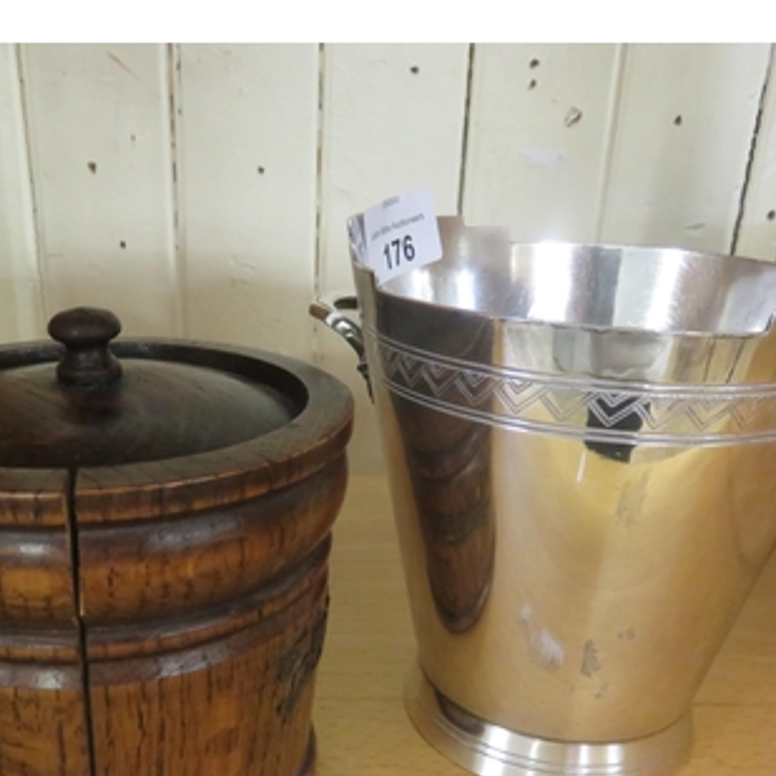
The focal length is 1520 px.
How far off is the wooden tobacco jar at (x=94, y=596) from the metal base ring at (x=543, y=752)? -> 7.8 inches.
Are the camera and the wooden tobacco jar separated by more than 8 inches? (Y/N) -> Y.
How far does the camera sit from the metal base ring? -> 21.9 inches.
